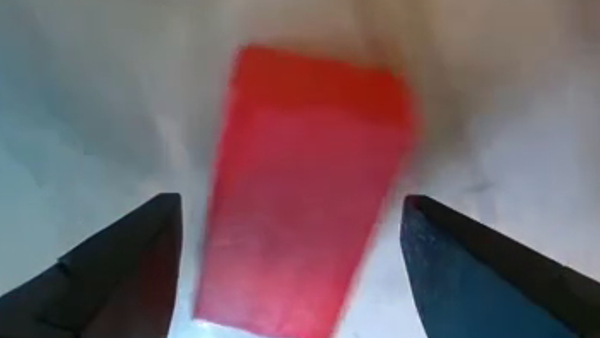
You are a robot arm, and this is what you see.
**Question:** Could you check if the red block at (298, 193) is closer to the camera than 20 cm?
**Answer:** yep

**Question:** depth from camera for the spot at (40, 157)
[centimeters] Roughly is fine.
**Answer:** Close to 11 cm.

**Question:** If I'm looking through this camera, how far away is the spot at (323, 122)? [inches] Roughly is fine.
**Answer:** Close to 3 in.

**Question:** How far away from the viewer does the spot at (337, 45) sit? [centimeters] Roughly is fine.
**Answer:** Looks like 9 cm.

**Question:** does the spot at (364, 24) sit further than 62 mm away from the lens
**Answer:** yep

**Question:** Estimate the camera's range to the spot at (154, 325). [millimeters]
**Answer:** That's 86 mm.

